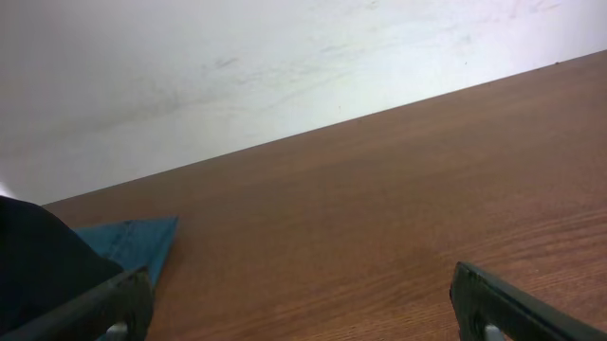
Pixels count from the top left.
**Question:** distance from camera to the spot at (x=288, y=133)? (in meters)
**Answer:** about 0.63 meters

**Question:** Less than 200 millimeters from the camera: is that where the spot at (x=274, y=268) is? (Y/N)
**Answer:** N

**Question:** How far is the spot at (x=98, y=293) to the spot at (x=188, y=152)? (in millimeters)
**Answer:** about 582 millimeters

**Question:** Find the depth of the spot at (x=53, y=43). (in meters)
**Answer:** about 0.50 meters

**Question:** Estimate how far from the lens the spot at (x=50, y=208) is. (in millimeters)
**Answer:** about 605 millimeters

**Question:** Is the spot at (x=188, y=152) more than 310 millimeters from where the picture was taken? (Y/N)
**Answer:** Y

